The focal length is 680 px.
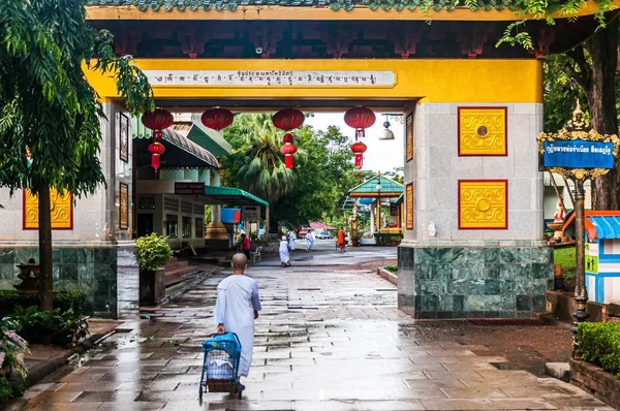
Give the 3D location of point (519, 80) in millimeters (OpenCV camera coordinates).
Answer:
(4189, -2513, 13703)

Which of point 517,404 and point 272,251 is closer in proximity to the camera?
point 517,404

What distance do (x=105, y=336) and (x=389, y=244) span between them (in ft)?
145

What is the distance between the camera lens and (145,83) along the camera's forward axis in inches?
391

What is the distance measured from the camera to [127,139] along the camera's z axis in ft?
48.9

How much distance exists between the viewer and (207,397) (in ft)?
24.3

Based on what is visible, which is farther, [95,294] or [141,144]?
[141,144]

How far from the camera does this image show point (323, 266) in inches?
1242

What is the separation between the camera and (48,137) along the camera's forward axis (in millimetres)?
8352

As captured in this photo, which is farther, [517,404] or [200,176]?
[200,176]

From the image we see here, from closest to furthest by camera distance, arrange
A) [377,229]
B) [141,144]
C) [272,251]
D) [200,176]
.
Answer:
[141,144]
[200,176]
[272,251]
[377,229]

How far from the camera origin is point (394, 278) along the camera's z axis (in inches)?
873

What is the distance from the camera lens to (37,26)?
7.07 m

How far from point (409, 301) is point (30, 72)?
346 inches

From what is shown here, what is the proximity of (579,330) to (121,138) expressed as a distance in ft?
32.9

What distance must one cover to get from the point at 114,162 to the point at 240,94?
2.97 metres

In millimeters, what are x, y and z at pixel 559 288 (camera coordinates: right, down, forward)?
(4956, 1652, 13594)

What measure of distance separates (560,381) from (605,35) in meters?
9.58

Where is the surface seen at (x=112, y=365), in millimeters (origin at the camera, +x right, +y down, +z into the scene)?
(-2649, 2137, 9164)

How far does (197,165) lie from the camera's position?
26844mm

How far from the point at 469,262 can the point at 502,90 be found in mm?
3512

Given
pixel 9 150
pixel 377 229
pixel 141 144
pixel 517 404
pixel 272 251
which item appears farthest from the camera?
pixel 377 229

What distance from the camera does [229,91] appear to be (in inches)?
534
